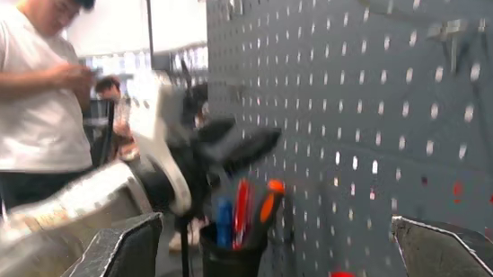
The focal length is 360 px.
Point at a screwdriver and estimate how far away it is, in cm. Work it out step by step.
Pixel: (266, 209)
Edge pixels: (250, 247), (278, 180)
Apparent size = √((278 − 250)² + (247 − 180)²) = 73 px
True size ≈ 8.9 cm
Distance from the camera = focal length × true size ÷ apparent size = 360 × 8.9 ÷ 73 = 43.9 cm
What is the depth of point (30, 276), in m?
0.249
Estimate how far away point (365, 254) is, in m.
0.310
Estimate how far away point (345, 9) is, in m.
0.307
